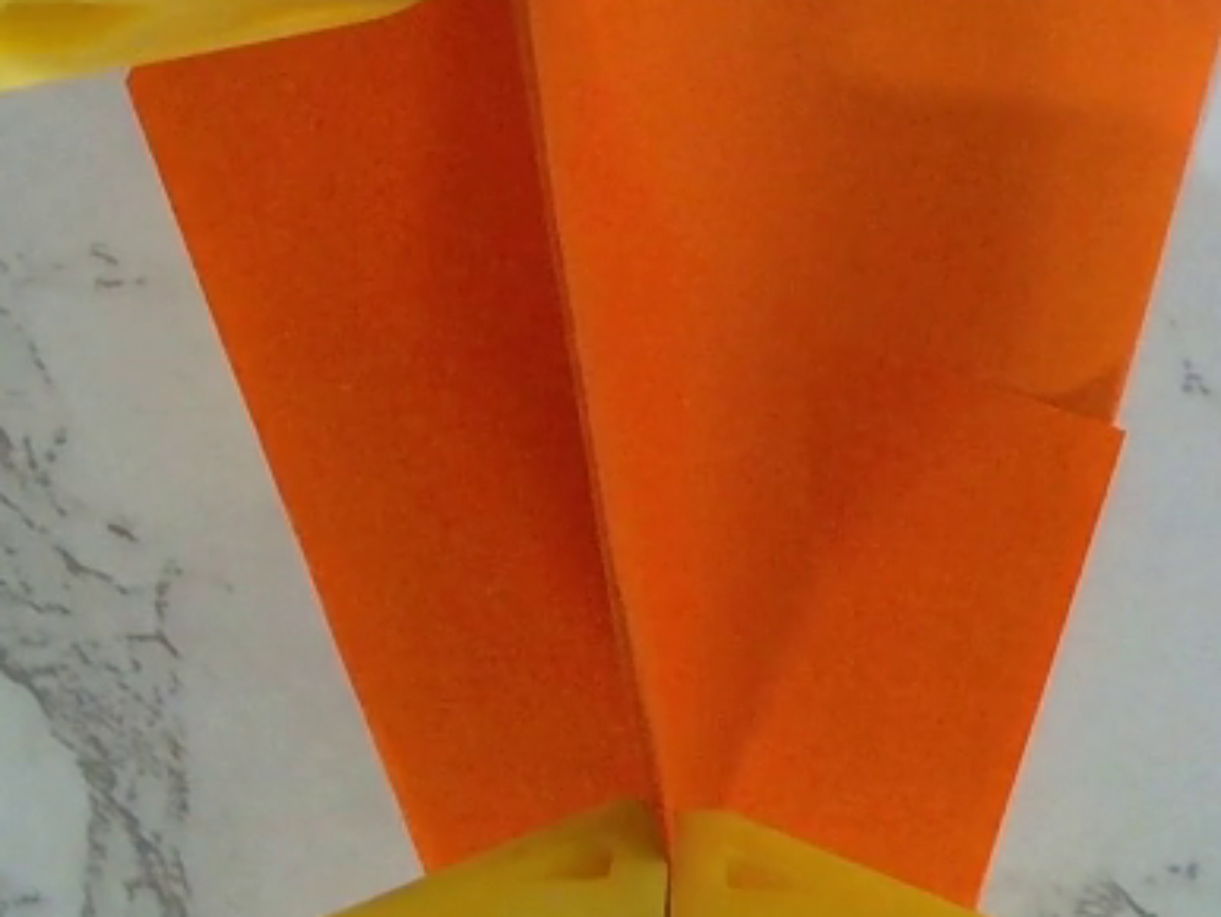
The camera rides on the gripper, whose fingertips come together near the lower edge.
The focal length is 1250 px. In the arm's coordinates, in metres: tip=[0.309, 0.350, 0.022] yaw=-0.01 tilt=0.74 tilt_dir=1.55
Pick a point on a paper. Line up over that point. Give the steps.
Paper: at (887, 226)
Where the gripper would land: (670, 867)
Offset right in the picture ≈ 0.019 m
Offset up in the picture ≈ 0.054 m
Picture right, in the arm's axes = (cos(yaw), sin(yaw)) = (cos(-0.01), sin(-0.01)) = (1.000, -0.010)
Picture up, in the arm's axes = (-sin(yaw), cos(yaw)) = (0.010, 1.000)
Move = offset right × picture right + offset up × picture up = 0.019 × (1.000, -0.010) + 0.054 × (0.010, 1.000) = (0.020, 0.054) m
Target = tip + move = (0.309, 0.350) + (0.020, 0.054) = (0.329, 0.404) m
Distance to move = √(0.020² + 0.054²) = 0.058 m
Lined up before moving (within 0.02 m)? 0.058 ≥ 0.02, so no
